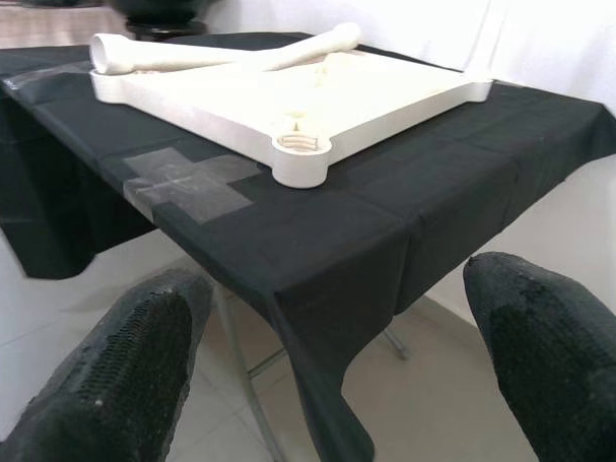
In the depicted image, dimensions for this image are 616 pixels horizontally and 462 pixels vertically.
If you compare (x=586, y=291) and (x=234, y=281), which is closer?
(x=586, y=291)

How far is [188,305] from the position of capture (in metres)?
0.088

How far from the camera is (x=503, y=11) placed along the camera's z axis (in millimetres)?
854

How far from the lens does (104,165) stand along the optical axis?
420 mm

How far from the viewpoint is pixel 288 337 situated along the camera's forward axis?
278mm

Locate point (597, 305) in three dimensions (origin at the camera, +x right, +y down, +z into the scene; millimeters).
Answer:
(50, 13, 70)

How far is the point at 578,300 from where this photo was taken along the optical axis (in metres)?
0.072

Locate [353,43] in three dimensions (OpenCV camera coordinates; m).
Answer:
(0.090, -0.370, 0.815)

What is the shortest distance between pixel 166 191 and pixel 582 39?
0.821 metres

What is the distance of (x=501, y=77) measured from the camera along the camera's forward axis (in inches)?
35.53

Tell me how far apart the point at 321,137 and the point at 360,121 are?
7.1 cm

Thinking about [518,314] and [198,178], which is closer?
[518,314]

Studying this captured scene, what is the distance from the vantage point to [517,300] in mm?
80

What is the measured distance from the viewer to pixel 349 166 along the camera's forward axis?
433mm

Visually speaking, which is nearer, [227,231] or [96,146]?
[227,231]

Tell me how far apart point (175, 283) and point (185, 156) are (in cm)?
37.8

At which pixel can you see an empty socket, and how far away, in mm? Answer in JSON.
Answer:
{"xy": [301, 146], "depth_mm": 393}
